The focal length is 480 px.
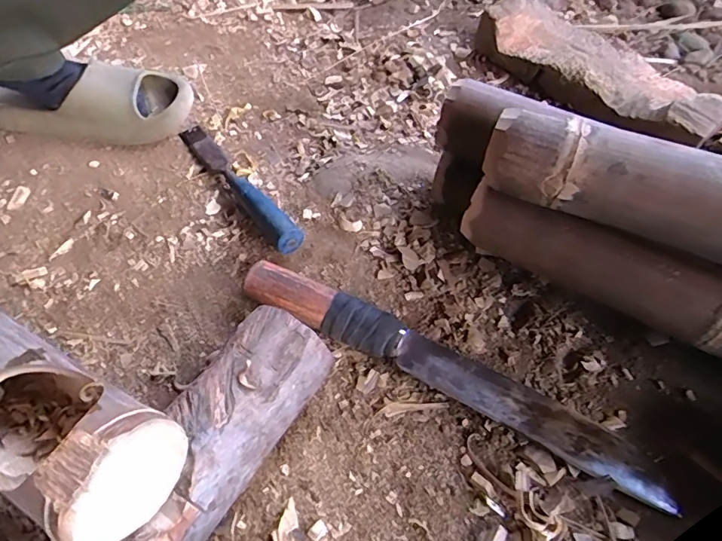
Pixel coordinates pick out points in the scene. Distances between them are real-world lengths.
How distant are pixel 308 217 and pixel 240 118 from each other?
18.2cm

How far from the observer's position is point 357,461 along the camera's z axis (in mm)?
344

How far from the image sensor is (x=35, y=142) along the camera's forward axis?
0.529 m

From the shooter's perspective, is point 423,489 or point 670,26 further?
point 670,26

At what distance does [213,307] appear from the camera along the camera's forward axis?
1.369 ft

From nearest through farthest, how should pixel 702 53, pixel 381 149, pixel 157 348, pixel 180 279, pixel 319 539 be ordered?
pixel 319 539 → pixel 157 348 → pixel 180 279 → pixel 381 149 → pixel 702 53

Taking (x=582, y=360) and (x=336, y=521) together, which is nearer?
(x=336, y=521)

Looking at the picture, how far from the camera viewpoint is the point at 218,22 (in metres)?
0.693

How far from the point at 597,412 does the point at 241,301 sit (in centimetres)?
29.6

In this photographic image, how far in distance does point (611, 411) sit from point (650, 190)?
6.61 inches

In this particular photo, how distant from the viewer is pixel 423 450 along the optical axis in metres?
0.350

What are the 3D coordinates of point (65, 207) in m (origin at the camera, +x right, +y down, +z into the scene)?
(-0.294, -0.063, 0.480)

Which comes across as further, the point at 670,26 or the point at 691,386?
the point at 670,26

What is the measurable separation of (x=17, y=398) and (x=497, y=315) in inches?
14.11

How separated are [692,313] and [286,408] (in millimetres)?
276

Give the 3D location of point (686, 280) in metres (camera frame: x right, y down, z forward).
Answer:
(0.214, 0.007, 0.318)

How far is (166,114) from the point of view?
0.516 m

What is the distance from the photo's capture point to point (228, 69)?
0.624 m

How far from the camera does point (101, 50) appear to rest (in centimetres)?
65.3

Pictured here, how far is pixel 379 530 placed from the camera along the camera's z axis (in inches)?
12.50

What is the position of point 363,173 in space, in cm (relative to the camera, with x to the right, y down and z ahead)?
(0.3, -9.6, 48.0)

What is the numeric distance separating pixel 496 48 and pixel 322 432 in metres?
0.511

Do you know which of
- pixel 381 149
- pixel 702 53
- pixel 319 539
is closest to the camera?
pixel 319 539
